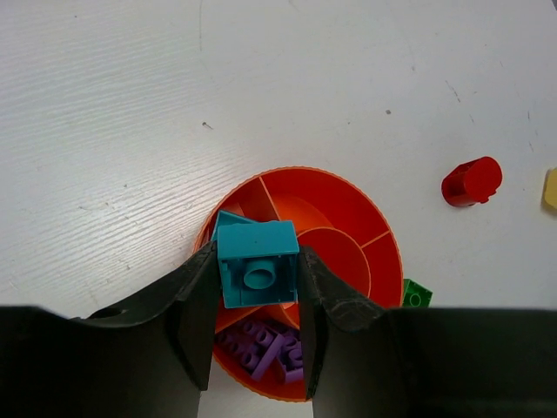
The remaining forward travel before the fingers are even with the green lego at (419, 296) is 6.7 cm.
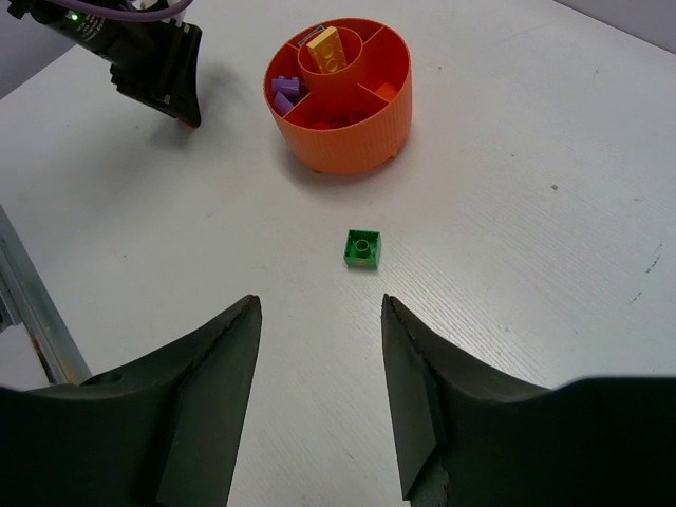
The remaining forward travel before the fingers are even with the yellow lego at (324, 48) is 32.4 cm.
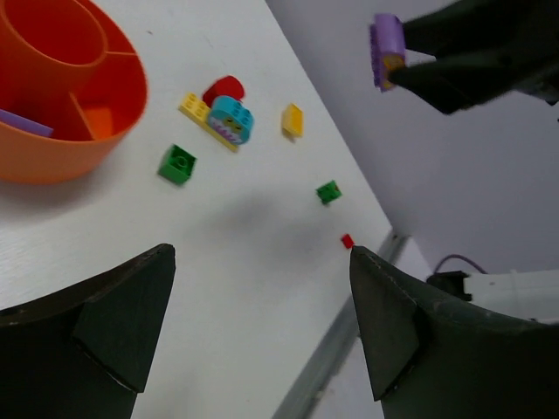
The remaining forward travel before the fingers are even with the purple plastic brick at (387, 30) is 17.5 cm.
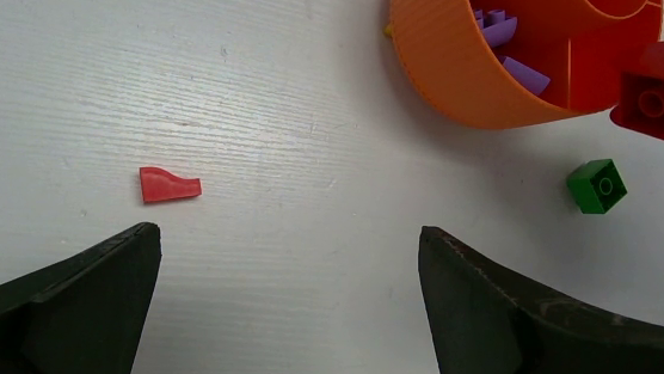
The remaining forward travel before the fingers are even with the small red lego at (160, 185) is 8.0 cm.
